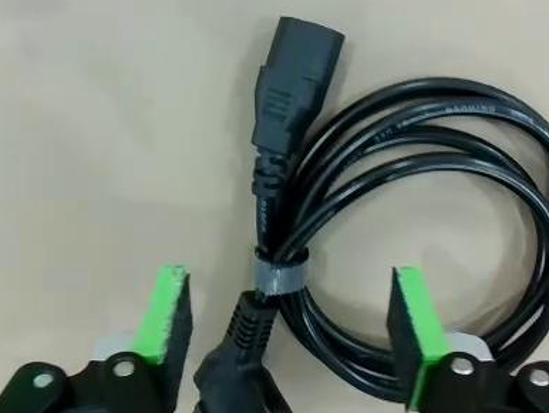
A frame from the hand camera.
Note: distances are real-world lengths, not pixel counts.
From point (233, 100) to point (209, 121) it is 1.2 cm.
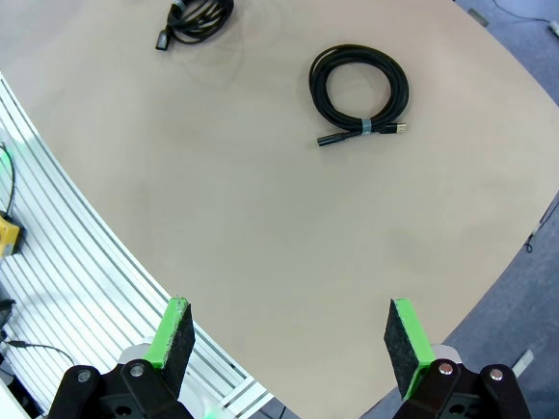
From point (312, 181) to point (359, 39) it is 21.1 cm.
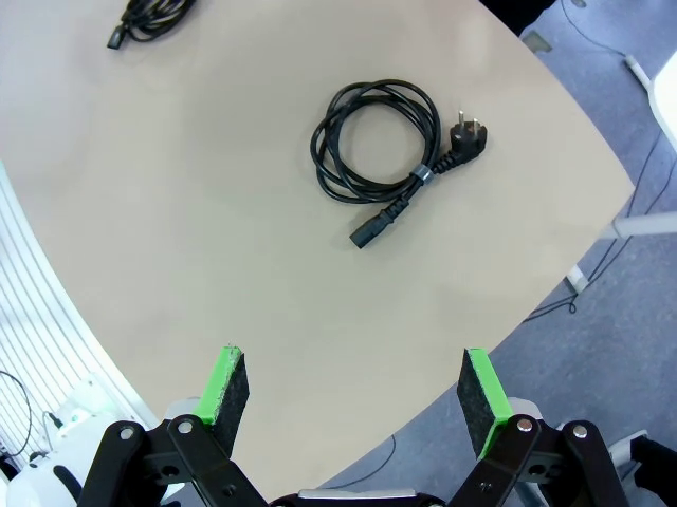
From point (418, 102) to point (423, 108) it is 1.0 cm.
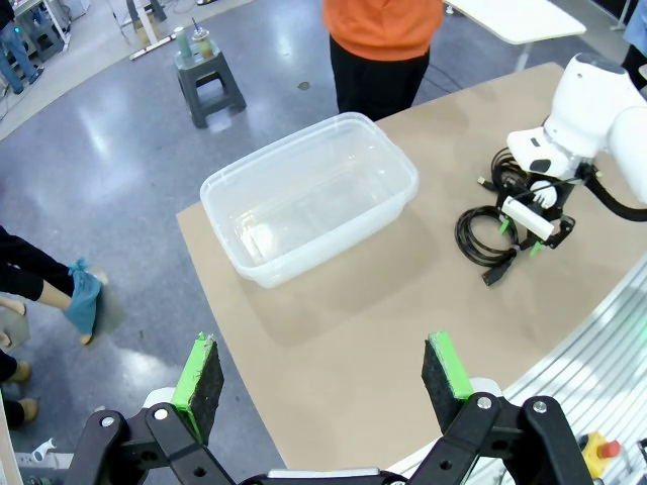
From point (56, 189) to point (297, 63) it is 185.2 cm.
